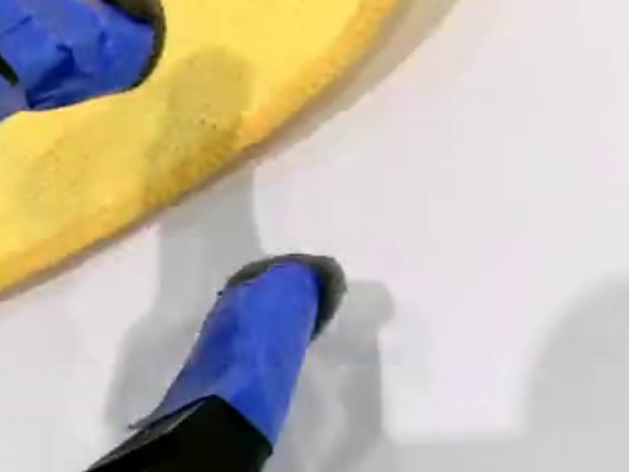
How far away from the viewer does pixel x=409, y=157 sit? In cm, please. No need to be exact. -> It's roughly 16 centimeters from the lens.
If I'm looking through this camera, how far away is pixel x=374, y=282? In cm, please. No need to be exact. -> 16 centimeters, roughly.
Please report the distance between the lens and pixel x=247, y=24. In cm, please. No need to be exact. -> I'd estimate 17 centimeters.
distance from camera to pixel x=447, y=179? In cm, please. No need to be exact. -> I'd say 16 centimeters.
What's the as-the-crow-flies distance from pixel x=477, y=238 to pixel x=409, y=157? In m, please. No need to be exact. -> They're about 0.02 meters apart.
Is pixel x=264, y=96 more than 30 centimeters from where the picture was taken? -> no
